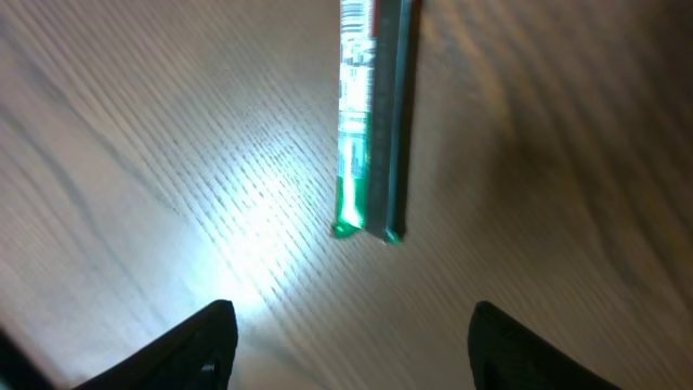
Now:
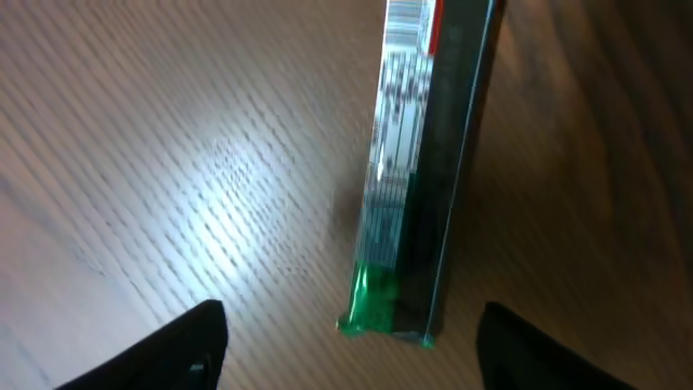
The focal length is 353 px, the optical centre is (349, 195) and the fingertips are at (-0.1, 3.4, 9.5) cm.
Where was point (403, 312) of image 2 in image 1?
[372, 213]
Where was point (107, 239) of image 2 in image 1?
[178, 185]
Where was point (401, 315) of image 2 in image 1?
[371, 216]
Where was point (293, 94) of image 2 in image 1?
[293, 73]
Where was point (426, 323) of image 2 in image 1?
[386, 219]
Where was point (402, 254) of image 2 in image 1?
[365, 168]
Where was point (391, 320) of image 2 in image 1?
[364, 219]
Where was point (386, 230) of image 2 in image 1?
[353, 152]
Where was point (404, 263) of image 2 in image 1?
[367, 175]
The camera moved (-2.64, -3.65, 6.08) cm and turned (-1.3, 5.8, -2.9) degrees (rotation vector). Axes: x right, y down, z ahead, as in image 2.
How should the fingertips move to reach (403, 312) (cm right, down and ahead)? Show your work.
In image 1: (372, 213)
Lens distortion: small
With the camera's turn undone = (372, 213) rotated by (1.3, -5.8, 2.9) degrees = (336, 205)
Shift in y = 205 - 312 = -107 px
Pixels from centre = 205 - 195 = 10 px
Depth = (focal length × move down - pixels from centre × move ahead) / shift = (353 × (-3.65) - 10 × 6.08) / (-107) = (-1288.45 - 60.8) / (-107) = -1349.25 / (-107) = 12.6 cm
Right of the camera = (x - centre x) × depth / focal length = (403 - 349) × 12.6 / 353 = 1.9 cm
Down from the camera = (y - centre y) × depth / focal length = (312 - 195) × 12.6 / 353 = 4.2 cm
Offset = (right, down, depth) - fingertips = (1.9, 4.2, 12.6) - (-0.1, 3.4, 9.5) = (2.0, 0.8, 3.1) cm
Between the fingers? no
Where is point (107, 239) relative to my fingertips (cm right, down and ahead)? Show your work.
In image 1: (178, 185)
Lens distortion: small
With the camera's turn undone = (178, 185) rotated by (1.3, -5.8, 2.9) degrees = (132, 166)
Shift in y = 166 - 239 = -73 px
Pixels from centre = 166 - 195 = -29 px
Depth = (focal length × move down - pixels from centre × move ahead) / shift = (353 × (-3.65) - (-29) × 6.08) / (-73) = (-1288.45 - (-176.32)) / (-73) = -1112.13 / (-73) = 15.2 cm
Right of the camera = (x - centre x) × depth / focal length = (107 - 349) × 15.2 / 353 = -10.4 cm
Down from the camera = (y - centre y) × depth / focal length = (239 - 195) × 15.2 / 353 = 1.9 cm
Offset = (right, down, depth) - fingertips = (-10.4, 1.9, 15.2) - (-0.1, 3.4, 9.5) = (-10.3, -1.5, 5.7) cm
Between the fingers? no
